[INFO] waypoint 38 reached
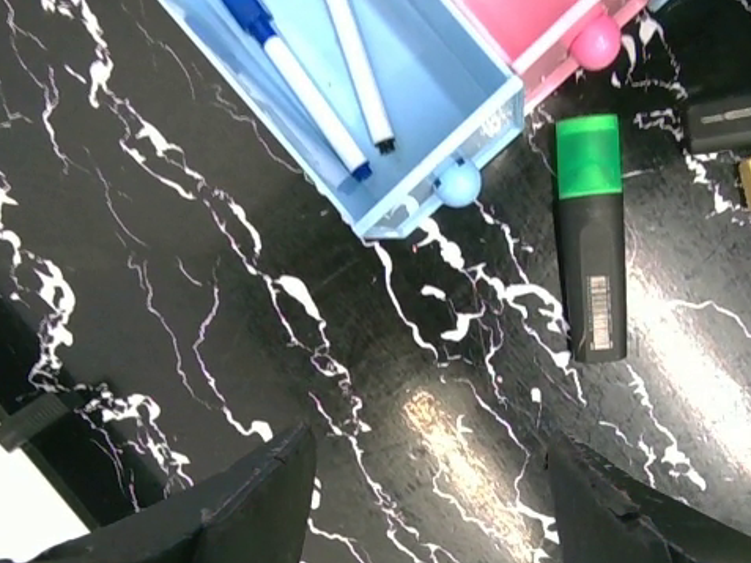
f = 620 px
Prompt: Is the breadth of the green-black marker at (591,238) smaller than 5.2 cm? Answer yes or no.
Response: yes

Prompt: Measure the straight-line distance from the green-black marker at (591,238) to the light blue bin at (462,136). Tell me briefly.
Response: Best guess: 8.7 cm.

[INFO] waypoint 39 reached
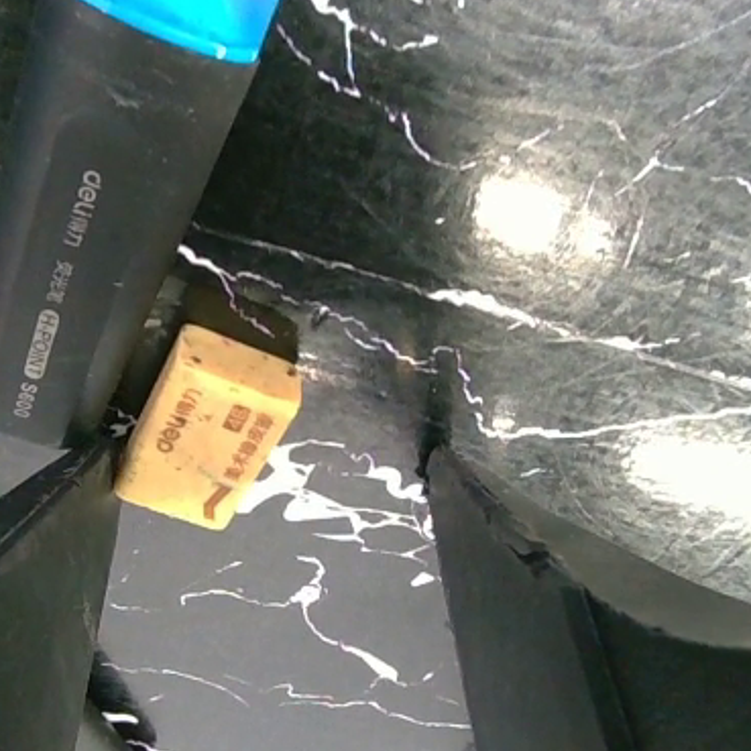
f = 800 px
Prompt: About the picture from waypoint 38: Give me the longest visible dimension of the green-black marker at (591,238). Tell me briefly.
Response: I'd guess 10.6 cm.

